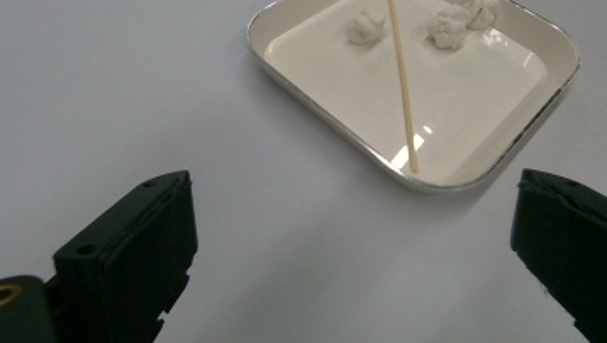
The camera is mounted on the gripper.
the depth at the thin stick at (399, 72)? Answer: 20.8cm
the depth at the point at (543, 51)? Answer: 21.7cm
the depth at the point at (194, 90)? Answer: 19.9cm
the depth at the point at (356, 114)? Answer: 19.2cm
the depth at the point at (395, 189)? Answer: 17.1cm
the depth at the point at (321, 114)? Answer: 17.4cm
